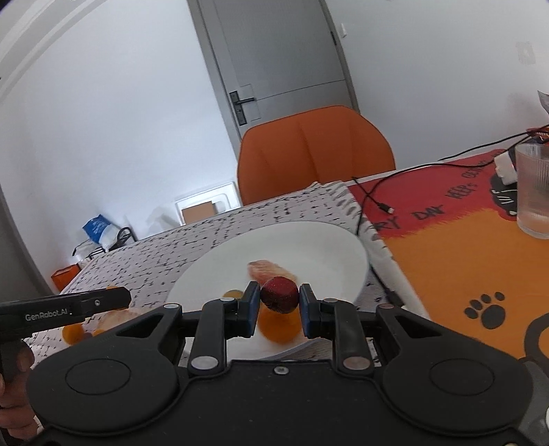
(1) Depth-wise, point x=111, y=116 or point x=411, y=136: which comes first? Reply in plain English.
Solution: That would be point x=411, y=136.
(2) In this picture, how far from the camera is point x=262, y=20? Report lengths in metres. Reply in plain English.
Solution: The camera is 1.302 m from point x=262, y=20.
(3) Calculate the distance from point x=449, y=208 to point x=463, y=309. Report lengths in metres. Reply in plain English.
Solution: Roughly 0.195 m.
(4) Answer this for the image: point x=449, y=208 closer to the camera than point x=431, y=196?
Solution: Yep
